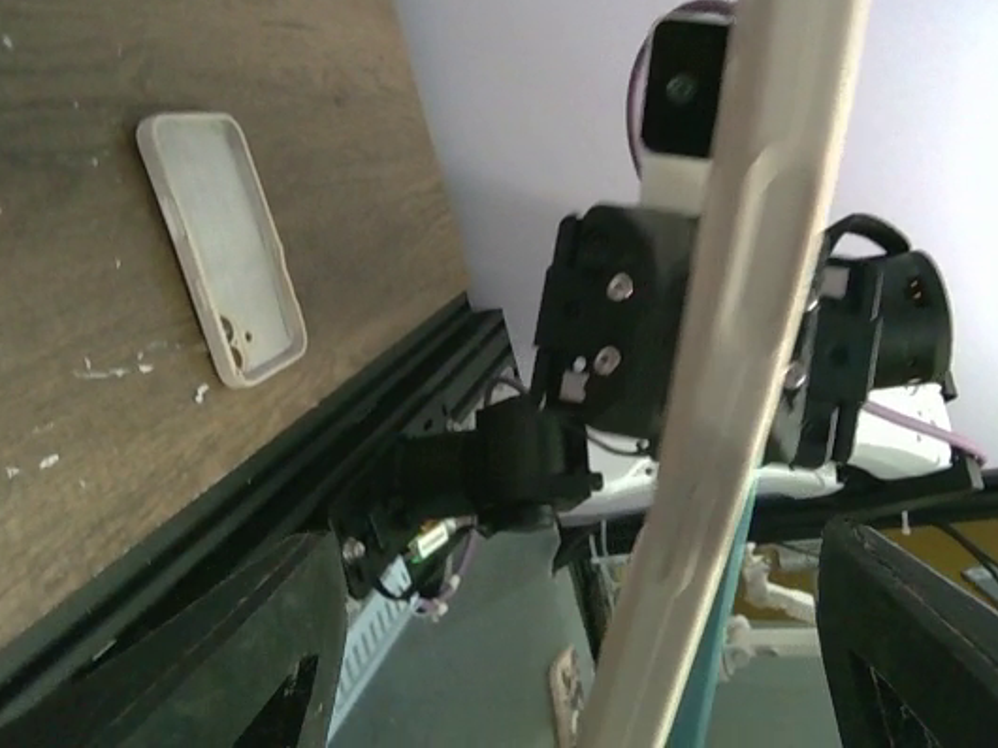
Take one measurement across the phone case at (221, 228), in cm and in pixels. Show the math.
True span ≈ 15.4 cm
Edge pixels: (182, 114), (272, 374)
Apparent span = √((272 - 182)² + (374 - 114)²) = 275 px
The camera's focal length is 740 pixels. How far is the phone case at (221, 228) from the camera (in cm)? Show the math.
Depth = focal length · true span / apparent span = 740 · 15.4 / 275 = 41.4 cm
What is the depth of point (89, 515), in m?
0.312
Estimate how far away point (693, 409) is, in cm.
9.9
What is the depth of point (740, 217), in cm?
9.1
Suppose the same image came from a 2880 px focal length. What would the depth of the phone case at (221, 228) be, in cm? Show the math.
Depth = focal length · true span / apparent span = 2880 · 15.4 / 275 = 161.3 cm
